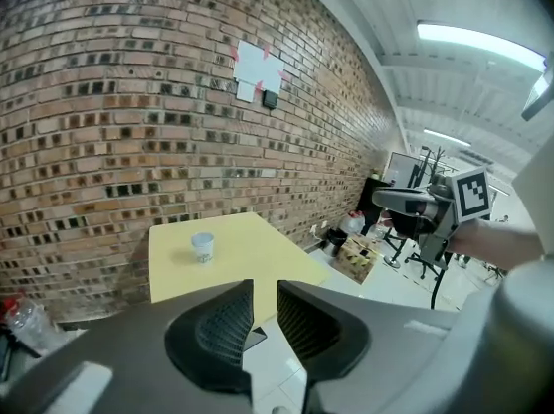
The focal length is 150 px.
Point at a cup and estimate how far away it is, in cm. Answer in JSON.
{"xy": [204, 239], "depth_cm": 51.4}
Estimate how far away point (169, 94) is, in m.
0.465
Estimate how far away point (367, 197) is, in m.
2.187
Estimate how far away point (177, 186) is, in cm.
65.1
